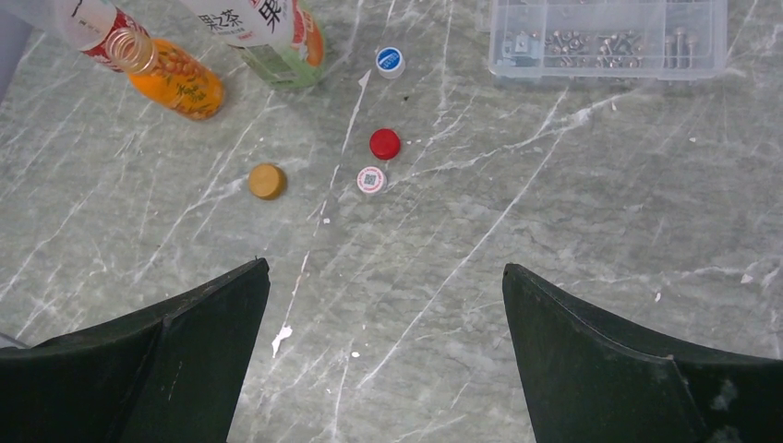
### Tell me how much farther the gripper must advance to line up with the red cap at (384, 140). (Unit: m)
0.256 m

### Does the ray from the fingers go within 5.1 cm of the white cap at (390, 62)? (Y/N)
N

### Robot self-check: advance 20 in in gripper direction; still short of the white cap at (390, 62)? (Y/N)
N

